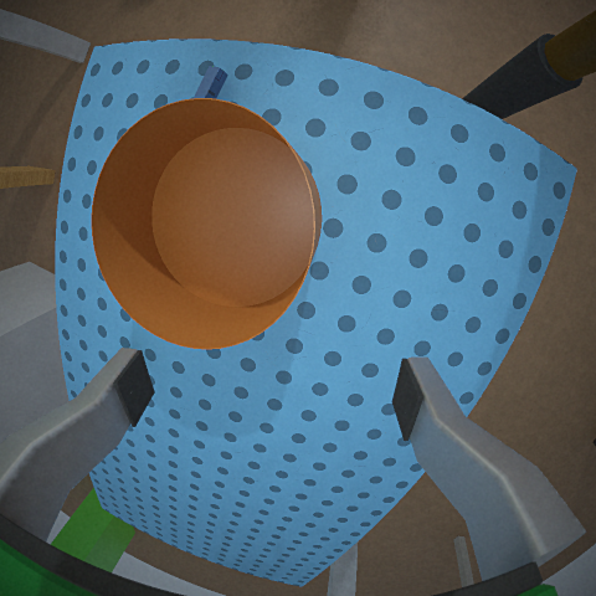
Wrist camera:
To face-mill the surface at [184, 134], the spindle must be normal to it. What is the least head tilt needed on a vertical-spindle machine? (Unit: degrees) 88°.
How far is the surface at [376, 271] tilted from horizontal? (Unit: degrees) 0°.
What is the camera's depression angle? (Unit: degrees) 70°.
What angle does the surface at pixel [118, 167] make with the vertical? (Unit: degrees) 1°.
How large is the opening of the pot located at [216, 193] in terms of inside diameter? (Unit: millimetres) 251 mm.
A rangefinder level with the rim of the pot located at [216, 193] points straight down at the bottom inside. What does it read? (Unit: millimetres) 120 mm.
